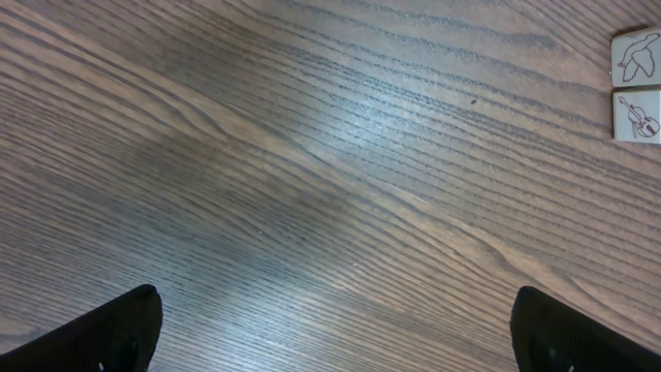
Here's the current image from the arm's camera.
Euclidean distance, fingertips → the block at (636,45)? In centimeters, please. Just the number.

22.4

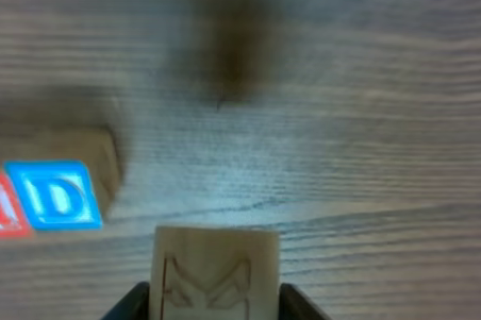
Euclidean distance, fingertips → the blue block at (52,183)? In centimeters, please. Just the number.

7.2

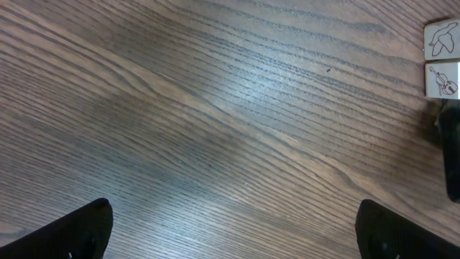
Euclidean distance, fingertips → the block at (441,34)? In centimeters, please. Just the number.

22.3

